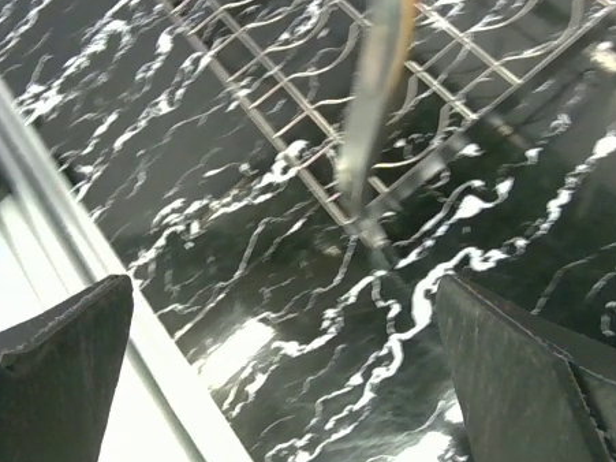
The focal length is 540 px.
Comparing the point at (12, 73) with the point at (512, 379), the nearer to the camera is the point at (512, 379).
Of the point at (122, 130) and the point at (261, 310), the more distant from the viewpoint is the point at (122, 130).
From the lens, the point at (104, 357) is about 12.6 cm away.
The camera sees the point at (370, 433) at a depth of 38.5 cm.
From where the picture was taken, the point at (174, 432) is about 43.1 cm away.
